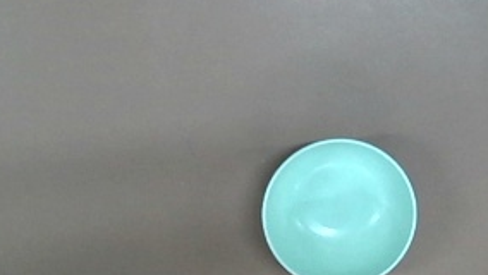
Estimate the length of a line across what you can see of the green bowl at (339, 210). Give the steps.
Actual size ≈ 13.7 cm
Edge pixels: (263, 214), (416, 214)
Size in pixels = 416 - 263 = 153 px
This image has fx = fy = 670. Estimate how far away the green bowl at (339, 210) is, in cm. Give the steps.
Depth = focal length · actual size / size in pixels = 670 · 13.7 / 153 = 60.0 cm
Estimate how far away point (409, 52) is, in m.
0.61
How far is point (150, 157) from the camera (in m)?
0.62
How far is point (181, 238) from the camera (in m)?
0.63
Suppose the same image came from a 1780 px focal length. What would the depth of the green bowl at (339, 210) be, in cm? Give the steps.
Depth = focal length · actual size / size in pixels = 1780 · 13.7 / 153 = 159.4 cm
